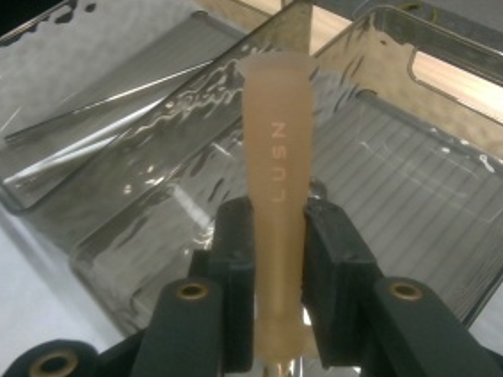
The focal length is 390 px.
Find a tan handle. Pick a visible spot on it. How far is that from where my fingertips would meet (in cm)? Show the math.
Where the fingertips would meet: at (273, 225), depth ≈ 11.2 cm
Tan handle: at (278, 96), depth ≈ 8.1 cm
Forward = object depth - fingertip depth = 8.1 - 11.2 = -3.1 cm
Right of the fingertips ≈ -0.2 cm
Down from the fingertips ≈ -2.9 cm
Straight-line distance = √(forward² + right² + down²) = √((-3.1)² + (-0.2)² + (-2.9)²) = 4.2 cm
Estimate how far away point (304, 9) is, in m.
0.288
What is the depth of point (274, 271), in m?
0.087
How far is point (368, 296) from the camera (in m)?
0.071
